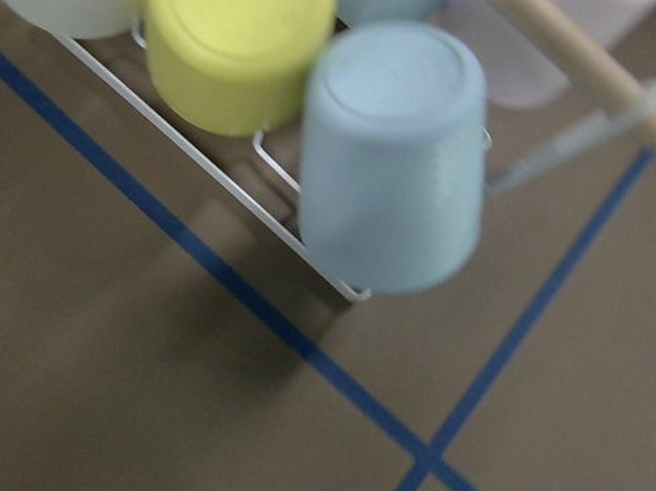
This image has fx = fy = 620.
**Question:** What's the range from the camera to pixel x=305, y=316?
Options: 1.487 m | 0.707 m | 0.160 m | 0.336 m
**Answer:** 0.336 m

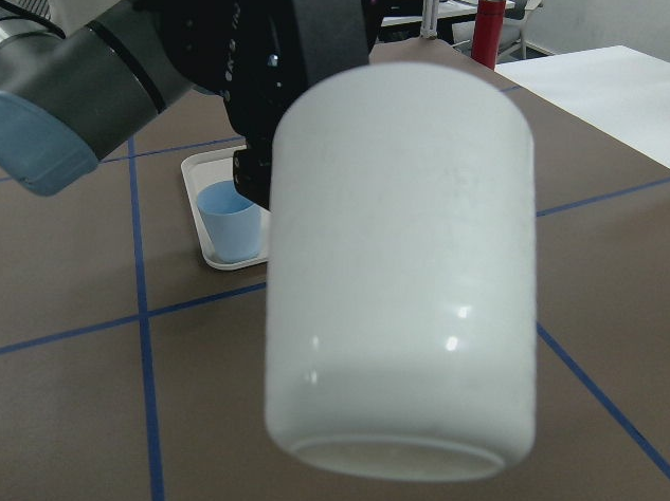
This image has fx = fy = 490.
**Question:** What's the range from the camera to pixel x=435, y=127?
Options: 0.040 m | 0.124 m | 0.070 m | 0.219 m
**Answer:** 0.124 m

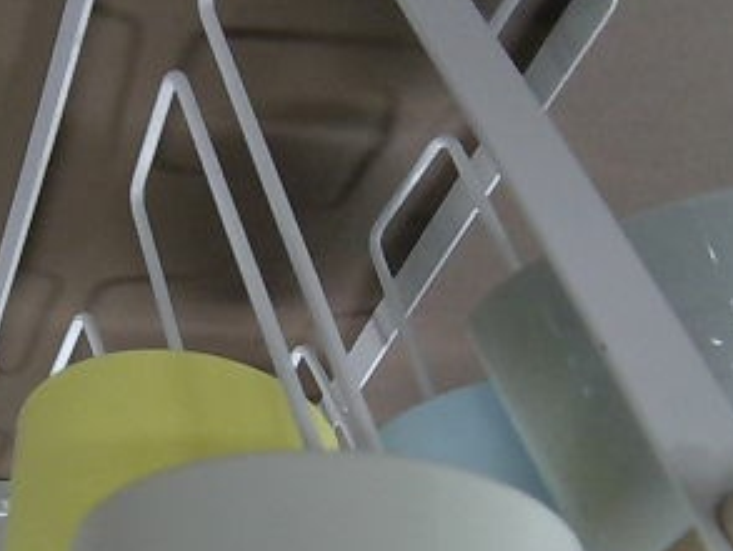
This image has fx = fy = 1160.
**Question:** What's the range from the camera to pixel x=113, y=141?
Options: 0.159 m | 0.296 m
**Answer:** 0.296 m

